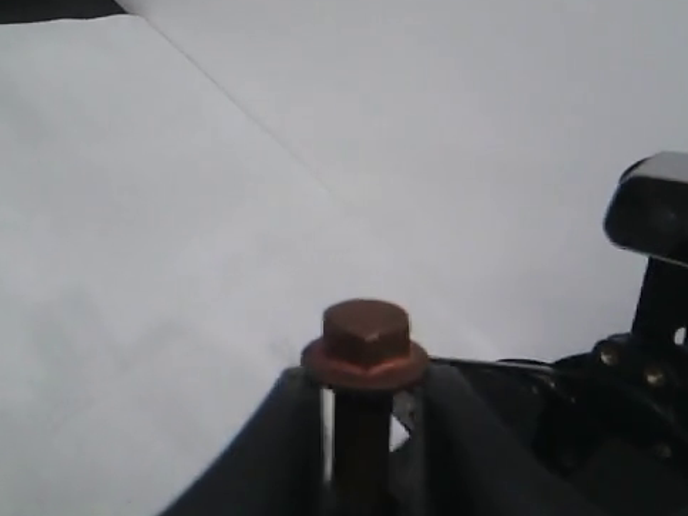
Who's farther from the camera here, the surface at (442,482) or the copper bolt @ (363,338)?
copper bolt @ (363,338)

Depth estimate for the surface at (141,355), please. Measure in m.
0.446

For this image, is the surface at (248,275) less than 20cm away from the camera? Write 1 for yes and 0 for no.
0

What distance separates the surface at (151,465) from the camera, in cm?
40.6

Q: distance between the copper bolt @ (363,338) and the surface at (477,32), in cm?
51.9

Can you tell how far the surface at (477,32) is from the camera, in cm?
57.4

